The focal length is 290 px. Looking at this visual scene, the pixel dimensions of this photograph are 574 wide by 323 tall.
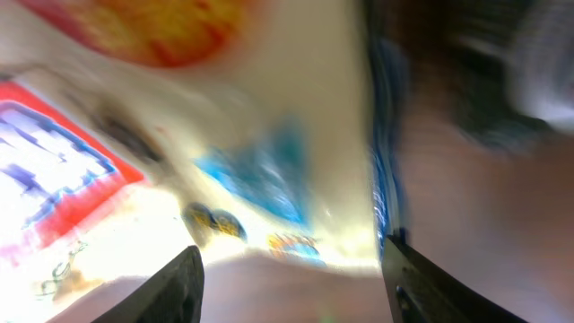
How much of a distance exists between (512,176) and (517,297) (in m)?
0.177

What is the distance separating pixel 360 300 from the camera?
19.3cm

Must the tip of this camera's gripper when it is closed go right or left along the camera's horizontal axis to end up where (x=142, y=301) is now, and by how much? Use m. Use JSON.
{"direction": "left", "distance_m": 0.030}

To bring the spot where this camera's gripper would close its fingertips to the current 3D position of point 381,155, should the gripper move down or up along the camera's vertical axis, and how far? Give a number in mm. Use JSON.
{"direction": "up", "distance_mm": 37}

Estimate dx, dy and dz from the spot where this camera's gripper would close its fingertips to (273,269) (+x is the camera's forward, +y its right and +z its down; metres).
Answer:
(0.059, -0.005, 0.023)

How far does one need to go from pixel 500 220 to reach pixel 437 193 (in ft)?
0.198

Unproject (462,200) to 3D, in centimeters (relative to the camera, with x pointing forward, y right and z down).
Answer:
(14.6, 9.0, 2.0)

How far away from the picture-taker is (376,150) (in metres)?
0.115

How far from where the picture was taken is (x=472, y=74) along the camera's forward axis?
0.332 ft

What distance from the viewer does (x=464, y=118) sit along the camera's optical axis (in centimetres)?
11.3

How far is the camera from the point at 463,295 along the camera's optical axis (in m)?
0.060

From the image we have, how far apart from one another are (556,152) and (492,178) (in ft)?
0.100

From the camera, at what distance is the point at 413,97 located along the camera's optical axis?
0.103 metres

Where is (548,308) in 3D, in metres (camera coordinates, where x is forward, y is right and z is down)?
(0.282, 0.257, 0.144)

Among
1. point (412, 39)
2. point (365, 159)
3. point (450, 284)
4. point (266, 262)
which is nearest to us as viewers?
point (450, 284)

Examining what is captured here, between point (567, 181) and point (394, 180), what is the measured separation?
0.105 meters

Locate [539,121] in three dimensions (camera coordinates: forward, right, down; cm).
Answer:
(12.2, 10.8, -1.6)

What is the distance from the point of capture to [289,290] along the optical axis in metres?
0.169

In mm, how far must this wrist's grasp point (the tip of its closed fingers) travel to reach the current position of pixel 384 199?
63

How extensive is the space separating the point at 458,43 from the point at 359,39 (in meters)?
0.034

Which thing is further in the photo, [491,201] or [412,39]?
[491,201]

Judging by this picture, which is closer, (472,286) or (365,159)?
(365,159)

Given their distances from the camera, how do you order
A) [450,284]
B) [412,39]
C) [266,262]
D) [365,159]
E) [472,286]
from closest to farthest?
[450,284]
[412,39]
[365,159]
[266,262]
[472,286]

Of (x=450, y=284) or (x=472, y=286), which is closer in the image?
(x=450, y=284)

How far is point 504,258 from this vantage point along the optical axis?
7.76 inches

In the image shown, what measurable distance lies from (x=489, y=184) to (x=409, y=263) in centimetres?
9.6

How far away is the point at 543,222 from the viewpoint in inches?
6.90
